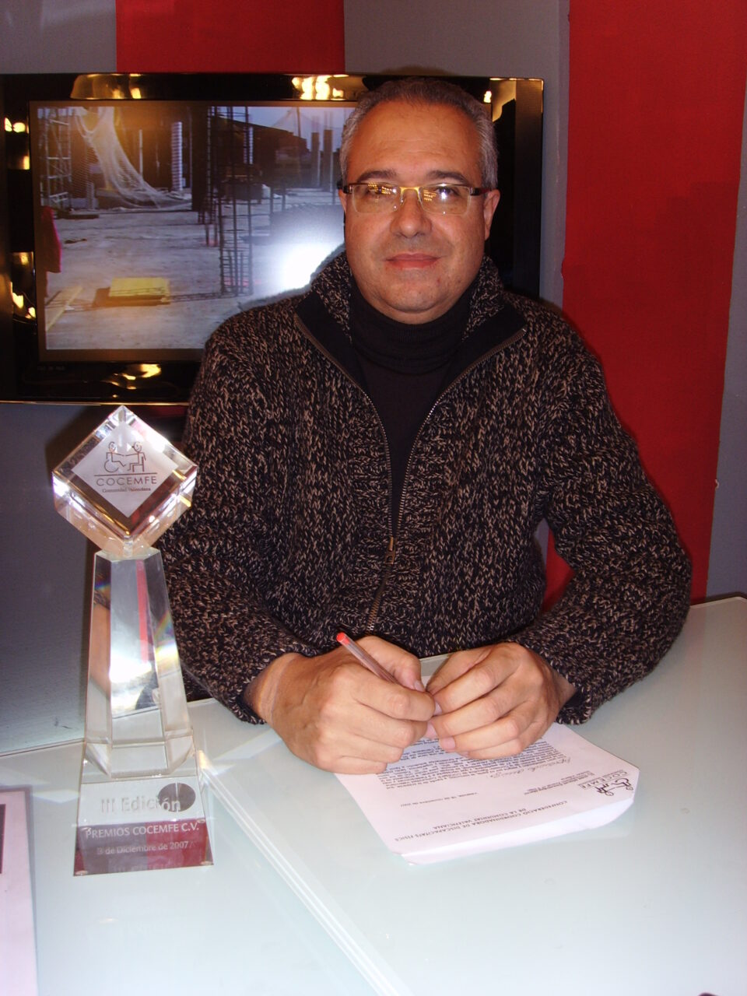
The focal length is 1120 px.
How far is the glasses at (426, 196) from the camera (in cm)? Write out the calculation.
Edges: (339, 190), (489, 192)
True size ~ 15.8 cm
Size in the image = sqrt((489 - 339)**2 + (192 - 190)**2) = 150 px
Depth = focal length * true size / size in the image = 1120 * 15.8 / 150 = 118.0 cm
